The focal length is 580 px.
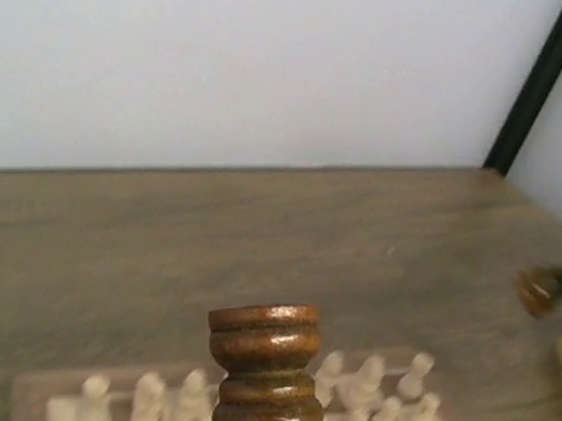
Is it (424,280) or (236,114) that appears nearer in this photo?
(424,280)

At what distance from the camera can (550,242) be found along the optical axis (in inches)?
28.41

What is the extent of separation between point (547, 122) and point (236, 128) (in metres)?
0.47

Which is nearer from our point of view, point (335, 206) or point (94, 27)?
point (94, 27)

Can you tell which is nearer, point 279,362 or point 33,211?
point 279,362

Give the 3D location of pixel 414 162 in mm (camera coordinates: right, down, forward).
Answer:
(192, -68, 855)

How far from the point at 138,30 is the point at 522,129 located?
579mm

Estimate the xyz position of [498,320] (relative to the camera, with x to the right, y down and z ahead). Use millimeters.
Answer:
(208, 106, 550)

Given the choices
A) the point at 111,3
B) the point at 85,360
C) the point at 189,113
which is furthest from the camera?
the point at 189,113

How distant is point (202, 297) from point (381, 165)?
1.411ft

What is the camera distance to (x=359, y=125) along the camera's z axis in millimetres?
772

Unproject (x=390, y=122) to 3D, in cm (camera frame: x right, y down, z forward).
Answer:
(14.5, -11.5, 79.3)

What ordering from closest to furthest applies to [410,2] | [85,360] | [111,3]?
[85,360]
[111,3]
[410,2]

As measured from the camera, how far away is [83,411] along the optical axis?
322 millimetres

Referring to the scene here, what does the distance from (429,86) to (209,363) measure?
54.1 cm

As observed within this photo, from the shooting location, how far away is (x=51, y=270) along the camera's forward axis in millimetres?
461

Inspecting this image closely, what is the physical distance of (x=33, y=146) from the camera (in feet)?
1.96

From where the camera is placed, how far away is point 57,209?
20.97 inches

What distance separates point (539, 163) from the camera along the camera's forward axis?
2.862 ft

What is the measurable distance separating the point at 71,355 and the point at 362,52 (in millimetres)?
494

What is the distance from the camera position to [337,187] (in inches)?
27.84

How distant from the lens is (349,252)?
589mm

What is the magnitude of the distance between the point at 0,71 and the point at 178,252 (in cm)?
23.9
